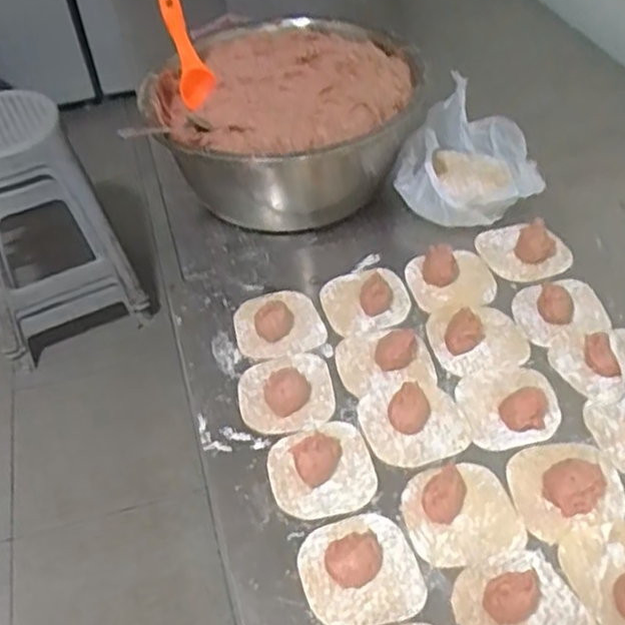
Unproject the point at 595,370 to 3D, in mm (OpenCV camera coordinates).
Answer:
(228, 47, 589)

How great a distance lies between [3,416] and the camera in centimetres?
155.5

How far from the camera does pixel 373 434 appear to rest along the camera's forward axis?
56.7cm

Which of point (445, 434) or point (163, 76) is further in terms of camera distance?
point (163, 76)

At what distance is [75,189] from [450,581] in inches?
48.54

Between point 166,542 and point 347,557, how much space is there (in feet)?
3.181

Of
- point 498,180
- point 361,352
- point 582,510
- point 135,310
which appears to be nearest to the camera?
point 582,510

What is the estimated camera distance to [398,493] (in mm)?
526

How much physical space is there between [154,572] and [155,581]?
0.019 metres

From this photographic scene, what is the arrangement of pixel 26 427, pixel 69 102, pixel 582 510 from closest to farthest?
pixel 582 510, pixel 26 427, pixel 69 102

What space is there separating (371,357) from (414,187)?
0.194 m

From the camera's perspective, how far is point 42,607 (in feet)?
4.217

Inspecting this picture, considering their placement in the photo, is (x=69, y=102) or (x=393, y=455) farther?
(x=69, y=102)

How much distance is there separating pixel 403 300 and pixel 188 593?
33.96 inches

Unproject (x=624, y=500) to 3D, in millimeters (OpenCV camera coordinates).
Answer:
(221, 133, 514)

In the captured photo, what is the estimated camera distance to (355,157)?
2.257 feet

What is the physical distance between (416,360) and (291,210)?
0.221 metres

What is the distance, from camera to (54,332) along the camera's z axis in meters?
1.644

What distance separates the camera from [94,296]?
164.5 cm

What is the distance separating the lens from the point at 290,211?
2.420 feet

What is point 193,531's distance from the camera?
135.9 cm

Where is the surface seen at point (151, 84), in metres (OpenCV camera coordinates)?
(-0.169, -0.239, 0.762)

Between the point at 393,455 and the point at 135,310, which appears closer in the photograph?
the point at 393,455
